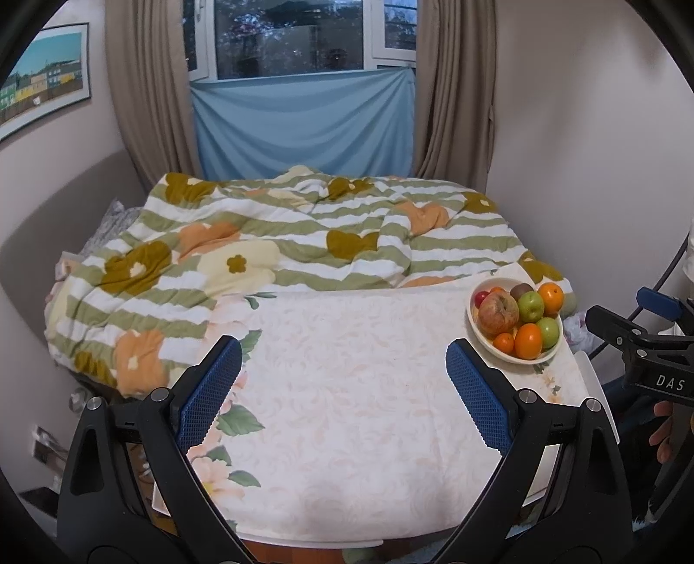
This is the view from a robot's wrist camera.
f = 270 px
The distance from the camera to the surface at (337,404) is 0.33 m.
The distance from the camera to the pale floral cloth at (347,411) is 0.32 m.
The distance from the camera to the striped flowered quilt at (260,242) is 0.85 m.
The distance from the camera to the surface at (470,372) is 0.09 m.
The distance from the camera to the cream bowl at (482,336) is 0.36 m.
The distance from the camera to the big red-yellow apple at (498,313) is 0.36 m.
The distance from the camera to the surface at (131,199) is 1.15 m.
